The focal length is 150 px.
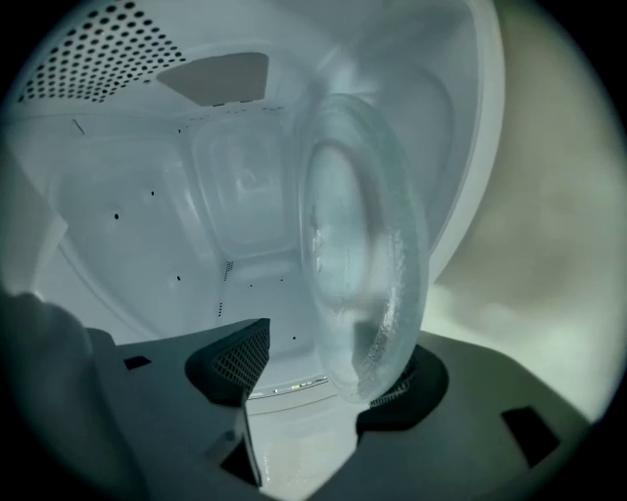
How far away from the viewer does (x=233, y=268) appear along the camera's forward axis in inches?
12.25

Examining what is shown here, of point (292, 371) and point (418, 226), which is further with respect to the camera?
point (292, 371)

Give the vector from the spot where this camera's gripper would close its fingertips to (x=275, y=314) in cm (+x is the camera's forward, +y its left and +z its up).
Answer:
(13.7, 6.1, -5.8)

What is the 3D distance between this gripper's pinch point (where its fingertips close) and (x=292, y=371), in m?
0.125

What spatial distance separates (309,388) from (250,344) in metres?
0.153

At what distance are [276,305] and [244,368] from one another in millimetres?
205

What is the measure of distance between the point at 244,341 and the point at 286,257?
0.286 metres

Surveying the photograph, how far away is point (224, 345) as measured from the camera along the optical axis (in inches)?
2.11

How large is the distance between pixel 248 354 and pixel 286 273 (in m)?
0.264

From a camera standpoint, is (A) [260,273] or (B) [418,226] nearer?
(B) [418,226]

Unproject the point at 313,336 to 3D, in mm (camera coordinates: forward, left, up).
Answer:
(206, 1, -129)

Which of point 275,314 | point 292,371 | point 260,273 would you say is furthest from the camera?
point 260,273

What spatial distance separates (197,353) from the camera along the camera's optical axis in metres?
0.044

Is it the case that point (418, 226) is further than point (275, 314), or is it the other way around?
point (275, 314)

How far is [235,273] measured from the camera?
0.305 metres

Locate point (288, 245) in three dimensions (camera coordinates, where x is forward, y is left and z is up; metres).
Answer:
(0.345, 0.061, 0.014)

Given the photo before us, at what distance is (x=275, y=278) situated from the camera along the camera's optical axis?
0.317 m

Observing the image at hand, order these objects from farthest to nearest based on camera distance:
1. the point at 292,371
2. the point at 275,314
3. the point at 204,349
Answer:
the point at 275,314 > the point at 292,371 > the point at 204,349

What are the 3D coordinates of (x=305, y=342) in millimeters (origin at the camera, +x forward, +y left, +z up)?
(201, 14, -138)

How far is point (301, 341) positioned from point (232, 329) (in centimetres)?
16.7

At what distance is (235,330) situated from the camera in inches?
2.68

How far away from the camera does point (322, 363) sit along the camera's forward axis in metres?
0.169

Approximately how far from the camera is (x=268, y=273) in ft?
1.068

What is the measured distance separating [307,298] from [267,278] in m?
0.105

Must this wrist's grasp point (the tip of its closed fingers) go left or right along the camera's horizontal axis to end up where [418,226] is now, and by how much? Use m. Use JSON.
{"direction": "right", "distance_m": 0.049}

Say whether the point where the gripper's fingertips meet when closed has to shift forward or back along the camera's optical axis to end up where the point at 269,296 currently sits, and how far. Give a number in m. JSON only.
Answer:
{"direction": "forward", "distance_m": 0.169}

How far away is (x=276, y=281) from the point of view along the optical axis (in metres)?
0.311
